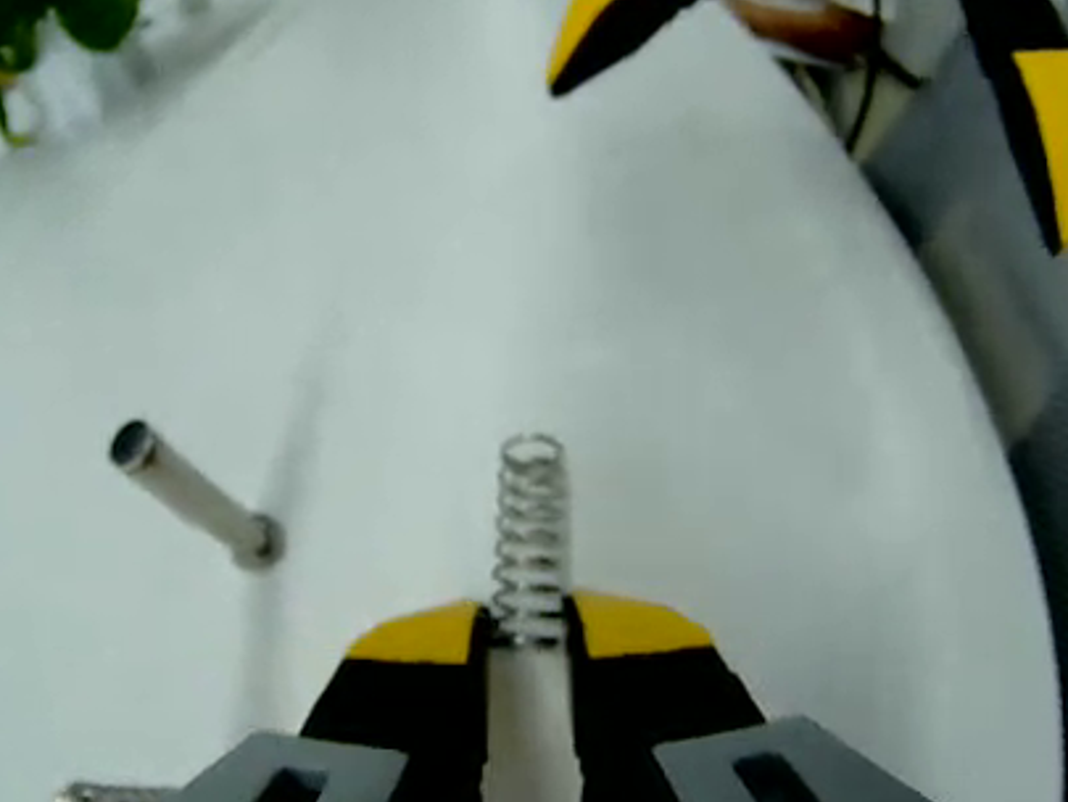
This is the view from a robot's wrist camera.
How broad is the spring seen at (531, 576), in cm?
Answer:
1.6 cm
